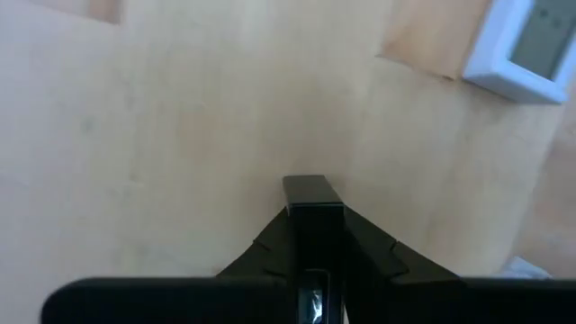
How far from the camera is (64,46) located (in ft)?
0.279

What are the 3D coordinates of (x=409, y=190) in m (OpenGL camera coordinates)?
(0.046, -0.010, -0.114)

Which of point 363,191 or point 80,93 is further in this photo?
point 363,191

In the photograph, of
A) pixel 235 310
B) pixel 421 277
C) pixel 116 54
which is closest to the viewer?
pixel 235 310

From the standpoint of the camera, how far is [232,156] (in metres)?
0.099

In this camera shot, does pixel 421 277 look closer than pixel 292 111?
Yes

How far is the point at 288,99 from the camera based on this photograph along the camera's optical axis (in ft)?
0.323

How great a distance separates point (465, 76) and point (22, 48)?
0.146 meters

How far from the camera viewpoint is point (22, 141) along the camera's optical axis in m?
0.088

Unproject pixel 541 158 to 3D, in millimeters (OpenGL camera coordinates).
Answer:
(109, 3, -125)

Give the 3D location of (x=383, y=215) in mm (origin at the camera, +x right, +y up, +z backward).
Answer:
(37, -20, -115)

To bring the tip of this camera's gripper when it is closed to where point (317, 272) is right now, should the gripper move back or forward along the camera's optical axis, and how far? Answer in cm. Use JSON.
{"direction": "back", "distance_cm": 2.5}

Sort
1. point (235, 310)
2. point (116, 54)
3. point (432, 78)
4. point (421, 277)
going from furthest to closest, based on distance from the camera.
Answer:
point (432, 78)
point (116, 54)
point (421, 277)
point (235, 310)

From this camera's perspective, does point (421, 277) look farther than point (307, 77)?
No

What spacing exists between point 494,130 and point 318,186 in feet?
0.261

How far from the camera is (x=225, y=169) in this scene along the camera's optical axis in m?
0.100

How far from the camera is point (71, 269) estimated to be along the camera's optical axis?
9.8 cm

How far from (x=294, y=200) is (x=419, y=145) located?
5.7cm

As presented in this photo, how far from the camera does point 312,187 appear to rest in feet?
0.315

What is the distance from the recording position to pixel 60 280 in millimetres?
99

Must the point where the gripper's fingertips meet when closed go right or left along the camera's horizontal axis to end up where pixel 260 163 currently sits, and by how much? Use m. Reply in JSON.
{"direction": "left", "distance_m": 0.021}

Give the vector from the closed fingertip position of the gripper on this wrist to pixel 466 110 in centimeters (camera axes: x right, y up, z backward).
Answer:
(5.9, 4.0, -0.3)

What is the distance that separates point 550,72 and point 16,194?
18.2 centimetres

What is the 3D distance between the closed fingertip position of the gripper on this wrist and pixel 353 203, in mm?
14

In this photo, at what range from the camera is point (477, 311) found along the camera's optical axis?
0.036 m

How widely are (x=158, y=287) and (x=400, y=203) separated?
0.100 meters
